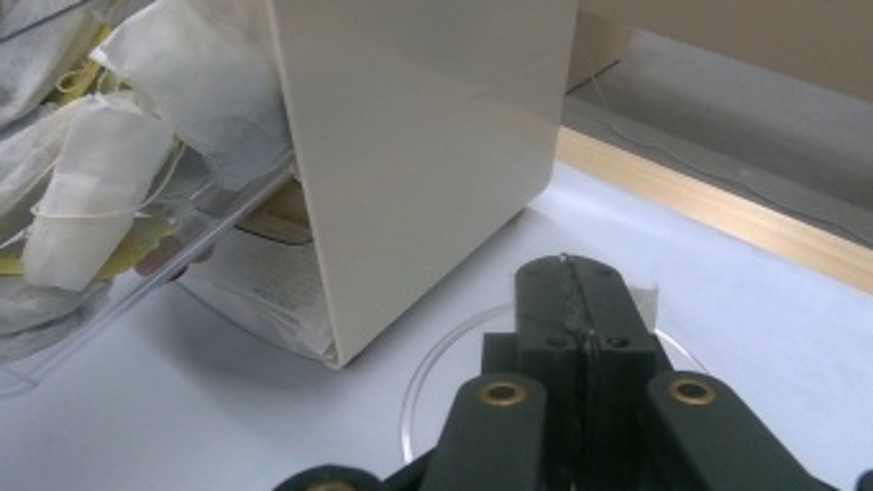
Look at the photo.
Query: How far away does the small white tea bag located at (119,141) sit from the point where this was shot?
Result: 11.1 centimeters
Query: Work out how long the small white tea bag located at (119,141) is.
Result: 4.1 centimeters
